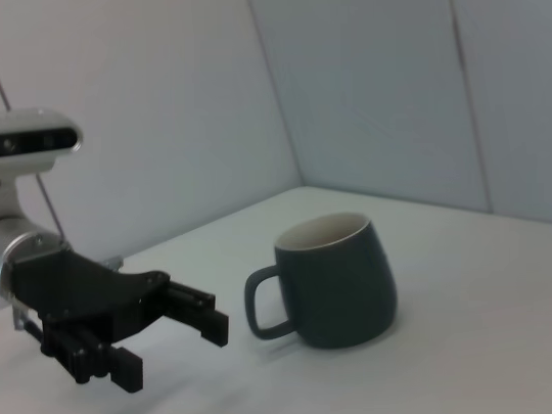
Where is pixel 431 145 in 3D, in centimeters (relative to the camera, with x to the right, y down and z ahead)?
(17.8, -7.0, 71.3)

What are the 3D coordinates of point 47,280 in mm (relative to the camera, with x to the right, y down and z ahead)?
(-153, 50, 416)

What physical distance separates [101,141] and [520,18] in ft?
1.837

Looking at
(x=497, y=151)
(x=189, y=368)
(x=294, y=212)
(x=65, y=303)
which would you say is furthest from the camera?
(x=294, y=212)

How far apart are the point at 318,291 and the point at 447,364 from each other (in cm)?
10.8

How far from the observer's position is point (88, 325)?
0.382 m

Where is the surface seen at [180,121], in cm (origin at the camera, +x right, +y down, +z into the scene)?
(-14.1, -12.6, 91.4)

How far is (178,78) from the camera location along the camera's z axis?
2.968 feet

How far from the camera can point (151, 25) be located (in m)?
0.877

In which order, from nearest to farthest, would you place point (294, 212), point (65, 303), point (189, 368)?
1. point (65, 303)
2. point (189, 368)
3. point (294, 212)

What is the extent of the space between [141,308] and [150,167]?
52.8 centimetres

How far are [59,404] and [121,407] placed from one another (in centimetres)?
6.9

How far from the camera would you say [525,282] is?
0.508 meters

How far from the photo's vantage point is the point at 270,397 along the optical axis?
447 millimetres

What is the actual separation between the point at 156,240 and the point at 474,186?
469mm

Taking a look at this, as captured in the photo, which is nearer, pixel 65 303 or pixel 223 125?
pixel 65 303

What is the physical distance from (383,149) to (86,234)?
428 millimetres

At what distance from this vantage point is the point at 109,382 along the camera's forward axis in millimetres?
534

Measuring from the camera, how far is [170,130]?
0.909 m

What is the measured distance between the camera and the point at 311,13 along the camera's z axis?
0.818 meters

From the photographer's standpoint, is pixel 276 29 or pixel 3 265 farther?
pixel 276 29

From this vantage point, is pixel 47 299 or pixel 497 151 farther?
pixel 497 151

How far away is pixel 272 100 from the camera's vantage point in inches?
38.56
